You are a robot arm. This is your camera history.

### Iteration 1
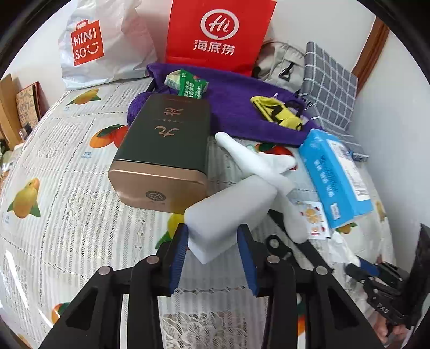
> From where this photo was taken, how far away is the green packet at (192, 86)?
Around 254 mm.

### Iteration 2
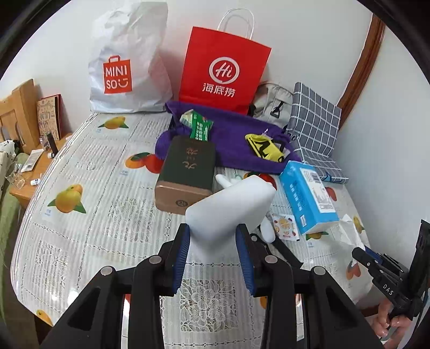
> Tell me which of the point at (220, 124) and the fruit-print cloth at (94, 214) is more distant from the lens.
The point at (220, 124).

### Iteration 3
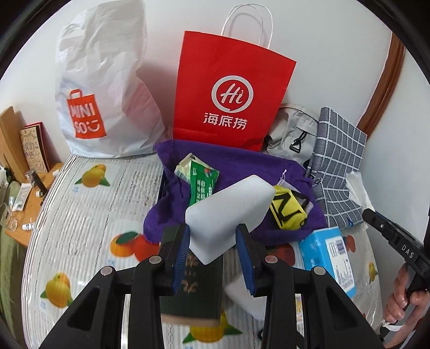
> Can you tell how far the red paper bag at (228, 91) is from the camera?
Around 290 mm.
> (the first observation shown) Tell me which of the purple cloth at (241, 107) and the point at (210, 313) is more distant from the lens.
The purple cloth at (241, 107).
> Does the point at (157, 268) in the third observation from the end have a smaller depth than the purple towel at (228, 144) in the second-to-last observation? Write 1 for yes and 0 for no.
1
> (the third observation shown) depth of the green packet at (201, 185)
Around 290 mm.
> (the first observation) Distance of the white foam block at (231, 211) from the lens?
Around 120 mm.
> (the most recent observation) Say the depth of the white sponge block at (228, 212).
Around 116 mm.
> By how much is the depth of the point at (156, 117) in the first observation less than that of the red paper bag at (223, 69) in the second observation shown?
237 mm.
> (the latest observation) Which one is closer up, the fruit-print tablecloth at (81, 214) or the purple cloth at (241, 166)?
The fruit-print tablecloth.
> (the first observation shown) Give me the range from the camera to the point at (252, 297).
Around 133 mm.
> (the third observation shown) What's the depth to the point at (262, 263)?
Around 71 mm.
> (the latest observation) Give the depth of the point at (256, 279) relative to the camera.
Around 65 mm.
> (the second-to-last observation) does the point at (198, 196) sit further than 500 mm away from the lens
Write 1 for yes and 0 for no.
0
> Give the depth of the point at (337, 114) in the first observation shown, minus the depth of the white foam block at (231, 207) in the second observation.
249 mm.
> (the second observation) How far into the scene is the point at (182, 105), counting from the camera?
Around 426 mm.
